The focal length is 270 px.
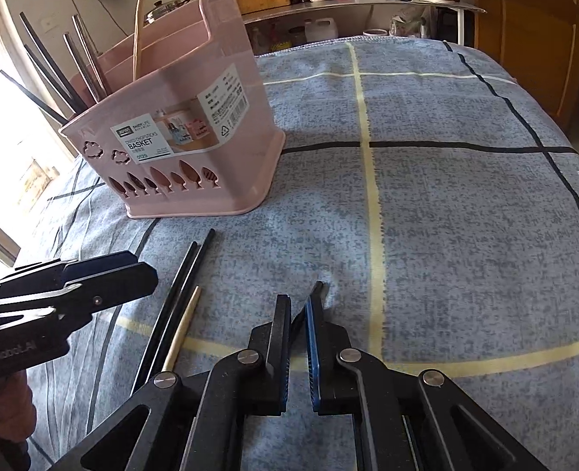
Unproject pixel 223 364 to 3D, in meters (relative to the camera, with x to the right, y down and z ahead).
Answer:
(-0.020, 0.039, 0.074)

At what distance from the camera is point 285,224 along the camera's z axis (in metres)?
0.162

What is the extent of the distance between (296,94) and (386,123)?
0.389 ft

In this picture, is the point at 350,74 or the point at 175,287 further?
the point at 350,74

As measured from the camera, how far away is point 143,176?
6.79 inches

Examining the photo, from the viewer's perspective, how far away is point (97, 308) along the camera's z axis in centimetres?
10.5

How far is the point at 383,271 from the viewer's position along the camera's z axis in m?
0.128

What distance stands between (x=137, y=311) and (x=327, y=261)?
0.418ft

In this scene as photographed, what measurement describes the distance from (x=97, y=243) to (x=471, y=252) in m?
0.291

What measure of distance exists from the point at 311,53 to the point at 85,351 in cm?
45.7

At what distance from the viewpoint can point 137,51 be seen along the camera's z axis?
12.4 cm

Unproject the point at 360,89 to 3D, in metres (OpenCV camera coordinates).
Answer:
(0.074, -0.154, 0.245)

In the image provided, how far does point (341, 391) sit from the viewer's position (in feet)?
0.223

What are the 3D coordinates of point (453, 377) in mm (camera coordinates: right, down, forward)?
(71, 62, 89)

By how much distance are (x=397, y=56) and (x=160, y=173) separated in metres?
0.337

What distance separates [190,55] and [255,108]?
3.03 inches

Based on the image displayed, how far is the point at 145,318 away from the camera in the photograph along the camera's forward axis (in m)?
0.148

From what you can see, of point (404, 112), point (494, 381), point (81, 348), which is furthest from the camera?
point (404, 112)

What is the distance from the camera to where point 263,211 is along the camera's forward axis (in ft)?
0.572

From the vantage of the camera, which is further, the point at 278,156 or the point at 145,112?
the point at 278,156

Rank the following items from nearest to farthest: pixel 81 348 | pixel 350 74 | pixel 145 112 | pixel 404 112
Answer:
pixel 145 112 → pixel 81 348 → pixel 404 112 → pixel 350 74

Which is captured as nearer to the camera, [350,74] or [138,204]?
[138,204]

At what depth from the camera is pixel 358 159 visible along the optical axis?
180mm
